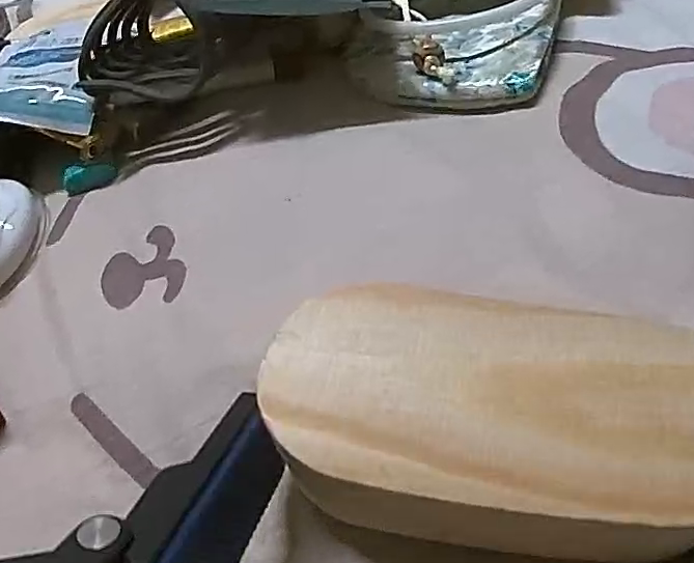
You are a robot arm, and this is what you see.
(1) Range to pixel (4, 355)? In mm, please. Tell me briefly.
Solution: Looking through the camera, pixel (4, 355) is about 177 millimeters away.
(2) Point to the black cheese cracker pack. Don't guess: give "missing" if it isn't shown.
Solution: missing
